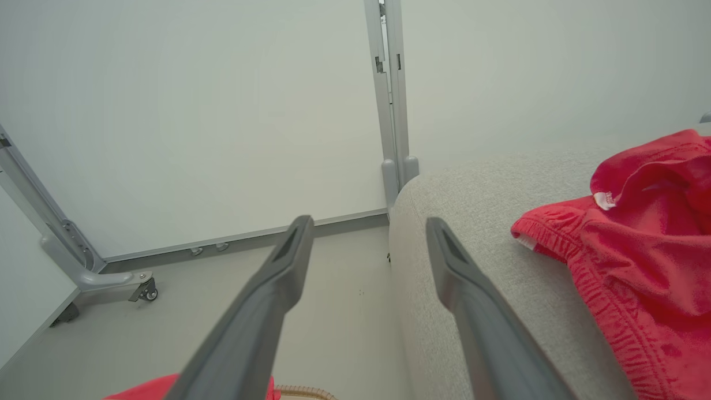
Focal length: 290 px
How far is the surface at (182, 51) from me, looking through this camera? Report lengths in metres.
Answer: 0.634 m.
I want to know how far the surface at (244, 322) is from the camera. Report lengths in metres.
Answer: 0.067 m.
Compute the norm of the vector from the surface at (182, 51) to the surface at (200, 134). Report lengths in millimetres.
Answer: 193 mm.
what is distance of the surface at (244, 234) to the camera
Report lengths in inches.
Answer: 34.9 in.
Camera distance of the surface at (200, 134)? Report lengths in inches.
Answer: 28.6 in.
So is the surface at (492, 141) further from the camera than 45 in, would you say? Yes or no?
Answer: No.
